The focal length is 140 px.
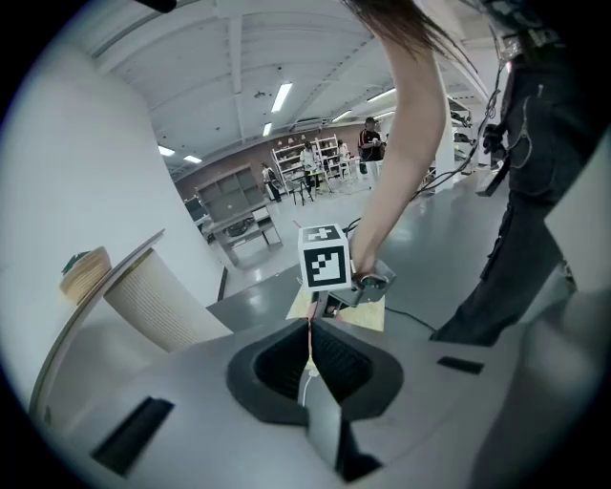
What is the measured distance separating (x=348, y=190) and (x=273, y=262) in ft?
10.296

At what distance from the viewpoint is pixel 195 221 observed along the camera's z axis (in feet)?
10.815

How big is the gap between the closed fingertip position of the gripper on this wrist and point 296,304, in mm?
323

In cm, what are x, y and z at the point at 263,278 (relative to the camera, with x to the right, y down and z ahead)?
(-55.0, 42.4, 177.1)

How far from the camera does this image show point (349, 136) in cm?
477.1

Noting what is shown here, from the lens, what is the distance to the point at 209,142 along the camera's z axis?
3458 mm

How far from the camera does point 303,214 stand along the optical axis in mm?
3274

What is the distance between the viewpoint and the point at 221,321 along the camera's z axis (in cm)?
94.5

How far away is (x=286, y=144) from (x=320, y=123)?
155.9 cm

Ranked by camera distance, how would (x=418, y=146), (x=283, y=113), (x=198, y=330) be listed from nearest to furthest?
1. (x=418, y=146)
2. (x=198, y=330)
3. (x=283, y=113)

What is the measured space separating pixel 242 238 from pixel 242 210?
1.500 feet

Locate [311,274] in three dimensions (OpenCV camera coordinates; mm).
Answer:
(6, 38, 186)

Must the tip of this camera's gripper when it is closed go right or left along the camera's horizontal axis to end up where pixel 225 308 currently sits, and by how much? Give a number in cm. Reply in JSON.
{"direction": "left", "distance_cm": 68.3}

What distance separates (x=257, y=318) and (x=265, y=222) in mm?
1479

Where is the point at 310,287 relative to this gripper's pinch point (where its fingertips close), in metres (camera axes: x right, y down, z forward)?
(-0.003, 0.003, 0.079)

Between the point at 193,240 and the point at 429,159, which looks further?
the point at 193,240

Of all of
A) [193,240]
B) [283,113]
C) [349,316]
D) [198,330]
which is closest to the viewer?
[349,316]

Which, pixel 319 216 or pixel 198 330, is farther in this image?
pixel 319 216

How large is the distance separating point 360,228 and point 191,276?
161.5cm

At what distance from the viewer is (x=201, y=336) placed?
483 mm

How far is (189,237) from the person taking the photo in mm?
1447

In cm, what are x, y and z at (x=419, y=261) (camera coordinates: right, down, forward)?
(85.9, 12.0, 92.6)

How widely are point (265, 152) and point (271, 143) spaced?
38.6 centimetres

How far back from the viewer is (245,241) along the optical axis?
2274mm

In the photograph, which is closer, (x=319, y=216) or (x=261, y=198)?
(x=261, y=198)

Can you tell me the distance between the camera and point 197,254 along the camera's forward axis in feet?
4.864

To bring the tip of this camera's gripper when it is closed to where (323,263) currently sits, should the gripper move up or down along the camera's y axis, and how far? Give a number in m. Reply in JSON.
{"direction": "up", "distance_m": 0.031}
